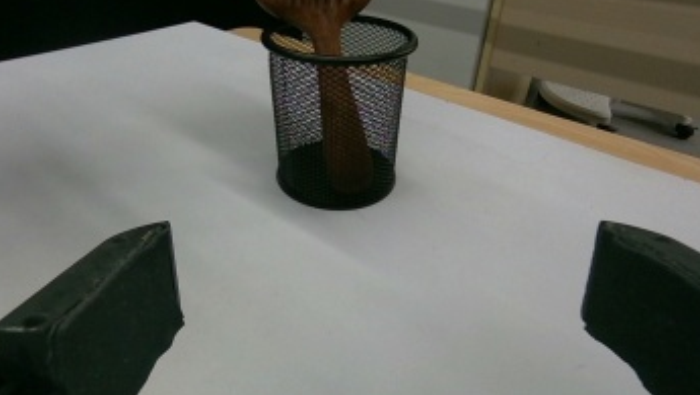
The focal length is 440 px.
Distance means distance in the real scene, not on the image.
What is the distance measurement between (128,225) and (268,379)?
0.138 metres

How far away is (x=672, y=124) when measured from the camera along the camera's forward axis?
1.837 meters

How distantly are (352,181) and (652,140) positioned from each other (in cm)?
188.3

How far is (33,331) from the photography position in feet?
0.170

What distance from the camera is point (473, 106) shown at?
472 millimetres

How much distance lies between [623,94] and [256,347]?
140.2 cm

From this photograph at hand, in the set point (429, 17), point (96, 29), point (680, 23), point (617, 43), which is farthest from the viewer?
point (429, 17)

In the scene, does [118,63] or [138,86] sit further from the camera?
[118,63]

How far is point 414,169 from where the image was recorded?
32.9 cm

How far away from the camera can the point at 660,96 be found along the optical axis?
3.983 feet

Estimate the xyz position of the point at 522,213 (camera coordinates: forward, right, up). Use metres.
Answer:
(0.289, 0.112, -0.011)

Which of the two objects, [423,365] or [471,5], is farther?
[471,5]

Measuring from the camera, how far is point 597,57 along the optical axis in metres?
1.268

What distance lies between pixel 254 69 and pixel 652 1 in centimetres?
113.2

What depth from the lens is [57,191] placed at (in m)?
0.284

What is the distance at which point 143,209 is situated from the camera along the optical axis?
27.3cm

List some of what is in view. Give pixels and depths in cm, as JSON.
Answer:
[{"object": "brush handle", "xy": [333, 80], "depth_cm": 23.3}, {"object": "cup", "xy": [339, 120], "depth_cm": 24.9}]

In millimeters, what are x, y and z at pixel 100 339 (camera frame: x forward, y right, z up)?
(62, -36, -20)
